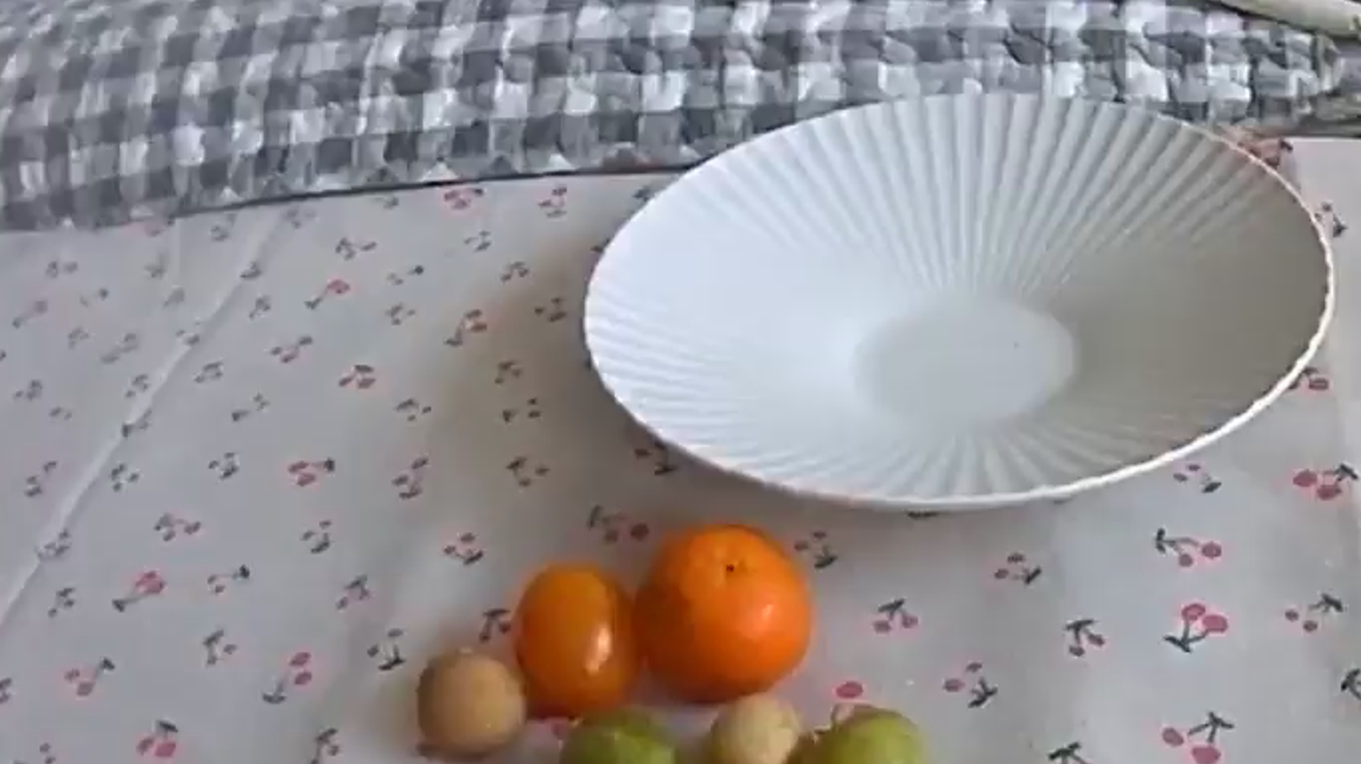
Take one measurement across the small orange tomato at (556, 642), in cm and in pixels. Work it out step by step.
Real size ≈ 3.2 cm
Edges: (510, 650), (635, 630)
Size in the image = √((635 - 510)² + (650 - 630)²) = 127 px
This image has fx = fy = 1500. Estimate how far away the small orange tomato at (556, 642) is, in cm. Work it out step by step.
Depth = focal length × real size / size in the image = 1500 × 3.2 / 127 = 37.8 cm
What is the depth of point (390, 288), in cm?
53.2
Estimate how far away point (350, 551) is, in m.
0.42
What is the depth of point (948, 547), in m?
0.40
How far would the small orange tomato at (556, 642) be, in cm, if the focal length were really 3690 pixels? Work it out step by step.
Depth = focal length × real size / size in the image = 3690 × 3.2 / 127 = 93.0 cm
